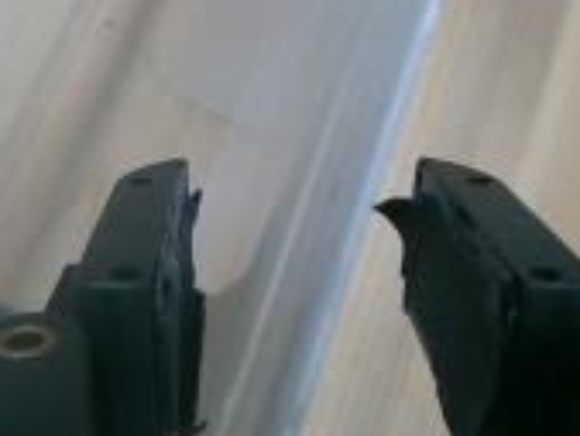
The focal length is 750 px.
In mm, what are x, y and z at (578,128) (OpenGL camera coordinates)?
(76, 24, -203)

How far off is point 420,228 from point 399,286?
2.91 inches

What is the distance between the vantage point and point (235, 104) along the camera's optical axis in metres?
0.178

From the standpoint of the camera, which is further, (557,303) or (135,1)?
(135,1)

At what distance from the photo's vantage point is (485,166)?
19.4cm

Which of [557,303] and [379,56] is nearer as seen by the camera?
[557,303]

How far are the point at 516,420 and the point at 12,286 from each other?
11.3 cm

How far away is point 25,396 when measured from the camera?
2.55 inches

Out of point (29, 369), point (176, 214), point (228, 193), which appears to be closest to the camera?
point (29, 369)

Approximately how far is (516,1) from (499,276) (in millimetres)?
142

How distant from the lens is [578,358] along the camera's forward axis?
8.1 cm

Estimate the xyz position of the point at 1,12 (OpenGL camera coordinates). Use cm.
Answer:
(-6.6, 4.7, -16.7)

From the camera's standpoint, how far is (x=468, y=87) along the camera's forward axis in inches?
7.72

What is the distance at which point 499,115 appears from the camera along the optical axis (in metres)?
0.197

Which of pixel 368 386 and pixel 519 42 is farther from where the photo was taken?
pixel 519 42

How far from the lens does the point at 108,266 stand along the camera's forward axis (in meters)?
0.081

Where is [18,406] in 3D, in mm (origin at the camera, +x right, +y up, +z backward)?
(-24, -17, -63)

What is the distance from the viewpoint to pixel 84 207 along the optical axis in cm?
16.5

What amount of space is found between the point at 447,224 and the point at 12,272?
10.1 cm

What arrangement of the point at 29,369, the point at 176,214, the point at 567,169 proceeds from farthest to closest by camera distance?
the point at 567,169 → the point at 176,214 → the point at 29,369

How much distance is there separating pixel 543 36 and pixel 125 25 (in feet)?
0.365

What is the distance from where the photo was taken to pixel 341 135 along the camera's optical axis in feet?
0.603

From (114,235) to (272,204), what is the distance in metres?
0.090
